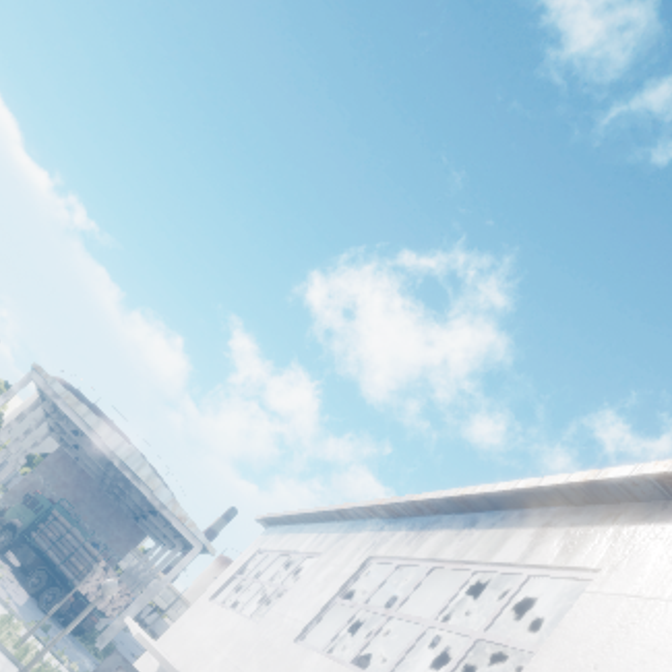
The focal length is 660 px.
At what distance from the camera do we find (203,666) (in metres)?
12.9

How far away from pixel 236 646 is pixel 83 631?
67.7ft

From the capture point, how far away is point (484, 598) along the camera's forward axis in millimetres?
12700

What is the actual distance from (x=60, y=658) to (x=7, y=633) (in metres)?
5.42

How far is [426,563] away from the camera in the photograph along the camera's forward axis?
9857mm

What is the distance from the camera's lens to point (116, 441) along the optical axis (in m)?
34.4

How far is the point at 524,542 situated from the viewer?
8276 mm

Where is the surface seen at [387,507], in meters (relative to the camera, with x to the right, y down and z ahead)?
(0.93, 3.31, 12.28)

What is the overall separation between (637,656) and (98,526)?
53.2m

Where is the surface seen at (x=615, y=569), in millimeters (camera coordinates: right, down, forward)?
(2711, 2356, 6592)

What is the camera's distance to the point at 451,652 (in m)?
18.1

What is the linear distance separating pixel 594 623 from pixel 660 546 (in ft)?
3.29

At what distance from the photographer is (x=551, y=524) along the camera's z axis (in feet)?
27.0

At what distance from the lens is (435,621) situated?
816 cm

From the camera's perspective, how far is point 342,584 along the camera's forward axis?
11403mm

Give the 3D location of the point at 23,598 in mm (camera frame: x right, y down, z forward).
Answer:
(-13735, 11504, 25936)
